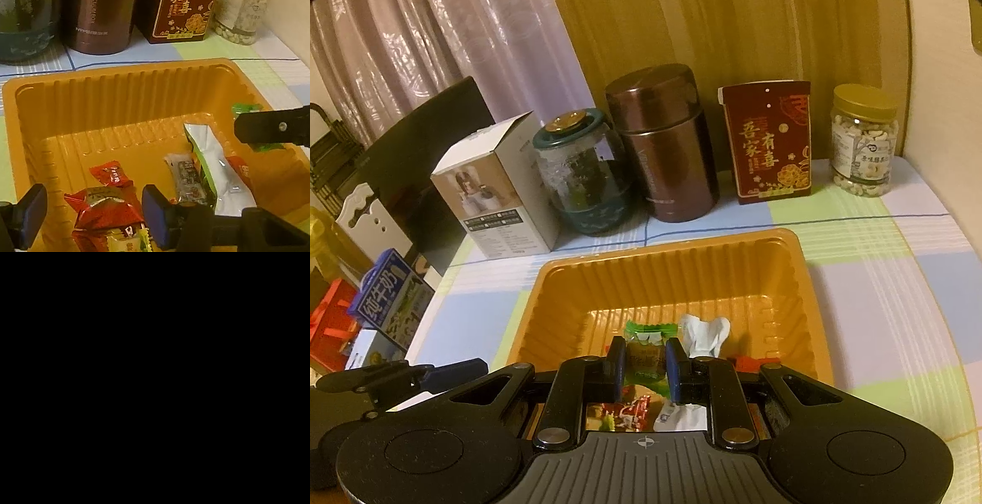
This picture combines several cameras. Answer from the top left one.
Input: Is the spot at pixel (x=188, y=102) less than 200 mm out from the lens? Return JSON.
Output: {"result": false}
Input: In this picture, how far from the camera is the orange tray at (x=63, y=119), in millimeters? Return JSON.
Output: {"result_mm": 302}
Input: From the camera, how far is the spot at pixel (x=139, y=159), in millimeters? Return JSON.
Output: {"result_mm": 318}
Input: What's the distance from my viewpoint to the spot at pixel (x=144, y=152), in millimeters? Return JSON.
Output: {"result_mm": 325}
